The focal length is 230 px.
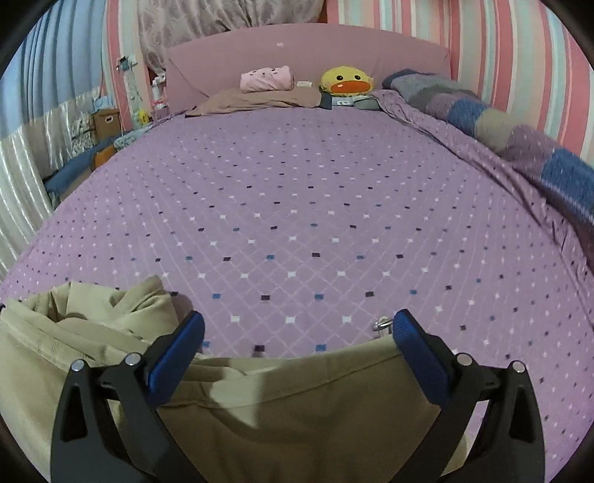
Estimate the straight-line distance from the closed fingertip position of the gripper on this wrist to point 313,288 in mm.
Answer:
92

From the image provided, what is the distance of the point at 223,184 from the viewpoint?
1.254ft

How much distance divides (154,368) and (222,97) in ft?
4.510

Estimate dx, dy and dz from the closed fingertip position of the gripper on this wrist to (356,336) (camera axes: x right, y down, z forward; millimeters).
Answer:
(50, 42, 51)

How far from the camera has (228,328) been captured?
0.188 metres

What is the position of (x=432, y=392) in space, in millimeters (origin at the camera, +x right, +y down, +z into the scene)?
(51, 56, 62)

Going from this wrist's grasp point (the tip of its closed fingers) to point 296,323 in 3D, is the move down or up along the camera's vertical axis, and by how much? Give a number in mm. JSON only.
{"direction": "down", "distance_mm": 32}

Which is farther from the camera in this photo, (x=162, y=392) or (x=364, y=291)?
(x=364, y=291)

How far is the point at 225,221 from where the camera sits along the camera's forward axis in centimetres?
30.2

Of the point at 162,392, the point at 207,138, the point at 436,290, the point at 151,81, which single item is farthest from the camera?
the point at 151,81

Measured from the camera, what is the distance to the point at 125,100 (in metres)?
1.217

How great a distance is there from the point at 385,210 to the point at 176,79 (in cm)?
165.6

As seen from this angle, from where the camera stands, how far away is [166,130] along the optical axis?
2.709ft

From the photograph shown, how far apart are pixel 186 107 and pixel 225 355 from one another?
1.649 m

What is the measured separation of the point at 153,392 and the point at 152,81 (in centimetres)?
199.6

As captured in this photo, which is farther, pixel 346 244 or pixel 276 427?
pixel 346 244

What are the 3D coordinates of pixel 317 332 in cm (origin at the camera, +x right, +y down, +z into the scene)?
(1.7, 7.4, 18.5)

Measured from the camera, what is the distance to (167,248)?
26.6cm

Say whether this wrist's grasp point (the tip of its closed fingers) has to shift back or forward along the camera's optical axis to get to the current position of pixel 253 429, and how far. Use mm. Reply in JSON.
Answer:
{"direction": "back", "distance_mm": 24}

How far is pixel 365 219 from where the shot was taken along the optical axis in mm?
296

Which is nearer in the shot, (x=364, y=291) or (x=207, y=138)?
(x=364, y=291)

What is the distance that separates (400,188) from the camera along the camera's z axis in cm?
36.1

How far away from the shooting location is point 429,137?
0.629 meters

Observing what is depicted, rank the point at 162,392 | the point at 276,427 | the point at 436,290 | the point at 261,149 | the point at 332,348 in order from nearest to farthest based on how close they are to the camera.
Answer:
the point at 162,392
the point at 276,427
the point at 332,348
the point at 436,290
the point at 261,149

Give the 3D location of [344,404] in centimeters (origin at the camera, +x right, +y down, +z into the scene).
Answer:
(2.8, 9.4, 11.0)

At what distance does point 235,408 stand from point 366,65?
1.562 meters

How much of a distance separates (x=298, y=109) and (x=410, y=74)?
0.738 meters
